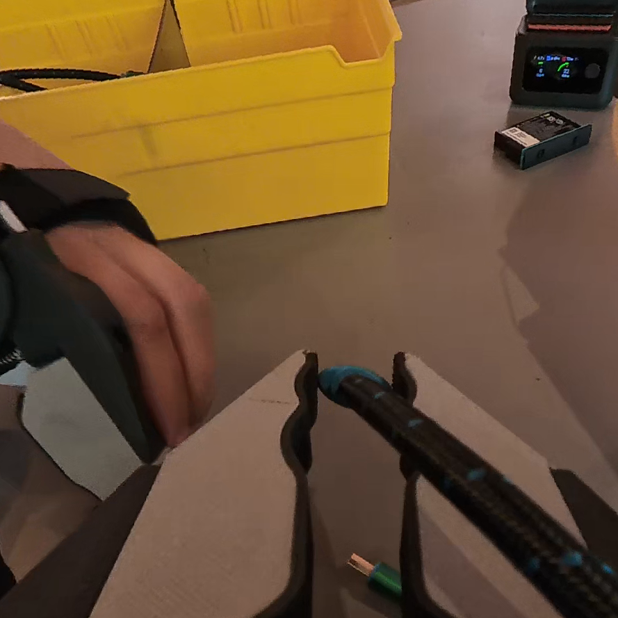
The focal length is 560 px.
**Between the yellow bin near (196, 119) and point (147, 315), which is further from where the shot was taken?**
the yellow bin near (196, 119)

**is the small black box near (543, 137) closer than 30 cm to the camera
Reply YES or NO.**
NO

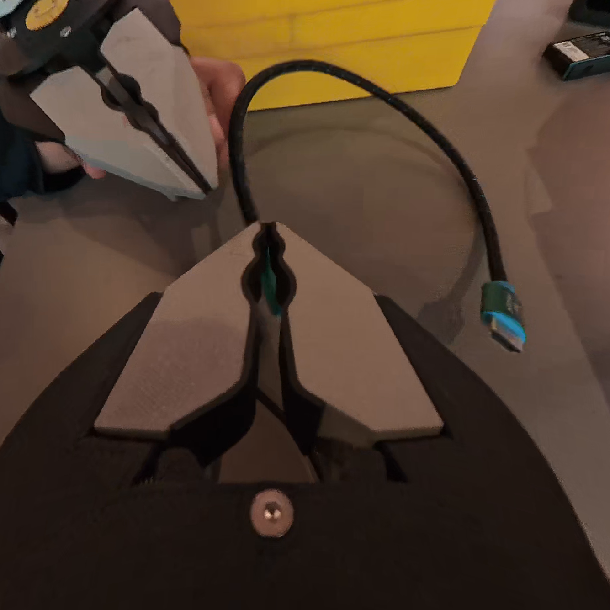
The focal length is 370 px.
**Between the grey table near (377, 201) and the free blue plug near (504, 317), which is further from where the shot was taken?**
the grey table

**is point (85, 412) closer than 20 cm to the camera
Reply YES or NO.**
YES

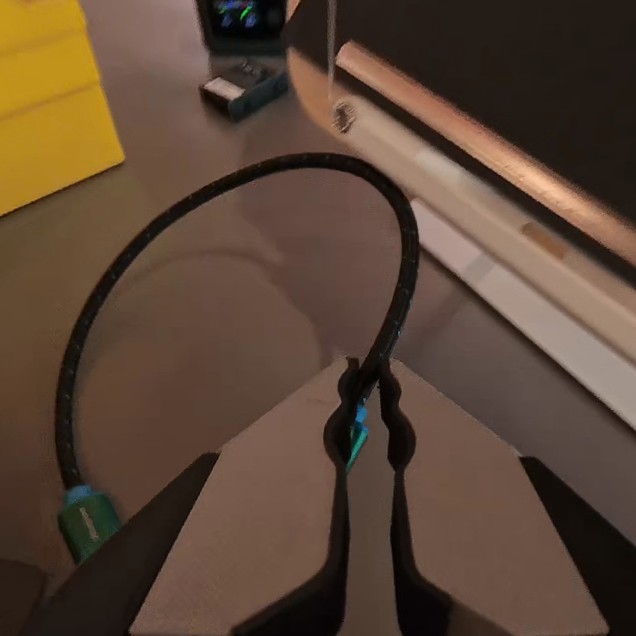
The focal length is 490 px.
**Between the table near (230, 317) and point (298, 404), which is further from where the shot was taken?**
the table near (230, 317)

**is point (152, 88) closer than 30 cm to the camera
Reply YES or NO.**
NO

